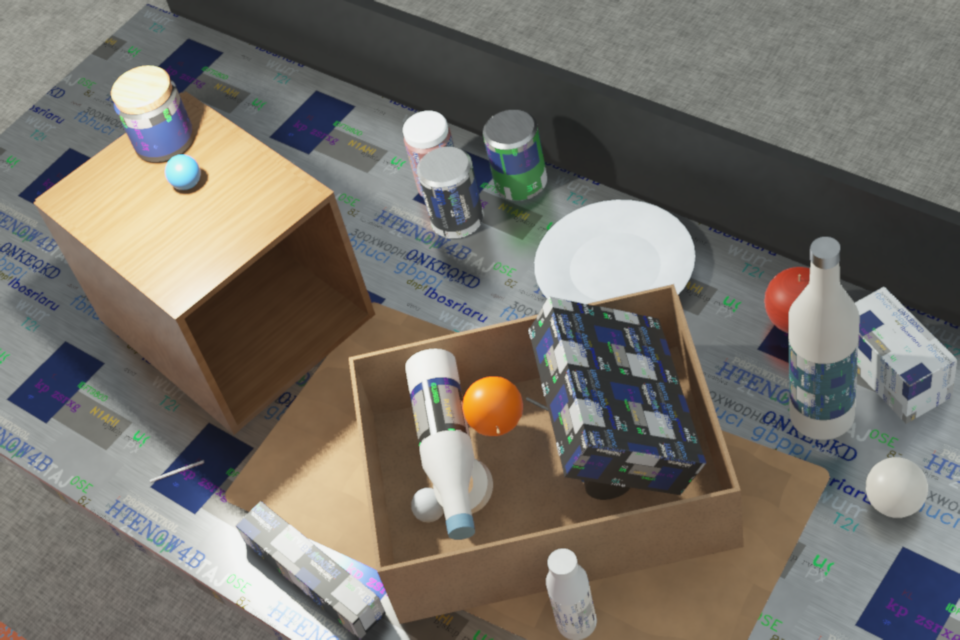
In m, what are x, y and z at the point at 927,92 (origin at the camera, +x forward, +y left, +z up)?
(3.218, -0.942, 0.479)

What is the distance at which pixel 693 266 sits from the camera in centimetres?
197.1

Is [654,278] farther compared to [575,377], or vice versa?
[654,278]

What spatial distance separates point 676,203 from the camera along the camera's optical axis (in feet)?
6.948

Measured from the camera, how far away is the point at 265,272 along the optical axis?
2099mm

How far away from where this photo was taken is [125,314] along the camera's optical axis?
195.4cm

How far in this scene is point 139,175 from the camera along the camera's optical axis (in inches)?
75.73

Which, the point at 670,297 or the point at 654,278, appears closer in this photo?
the point at 670,297

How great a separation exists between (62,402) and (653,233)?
0.815 metres

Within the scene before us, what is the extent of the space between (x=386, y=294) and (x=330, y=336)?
0.329 ft

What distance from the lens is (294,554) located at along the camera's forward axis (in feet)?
5.812

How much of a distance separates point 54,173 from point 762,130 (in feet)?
5.089

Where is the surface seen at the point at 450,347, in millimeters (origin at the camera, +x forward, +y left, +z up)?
(1846, 36, -33)

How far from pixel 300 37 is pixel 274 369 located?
0.659m

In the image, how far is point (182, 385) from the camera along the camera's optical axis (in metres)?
1.981

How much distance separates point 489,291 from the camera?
2.026 meters

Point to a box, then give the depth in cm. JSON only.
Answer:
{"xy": [902, 357], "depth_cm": 176.2}

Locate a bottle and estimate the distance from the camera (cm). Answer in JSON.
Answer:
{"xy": [443, 434], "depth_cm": 173.3}

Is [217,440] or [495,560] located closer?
[495,560]
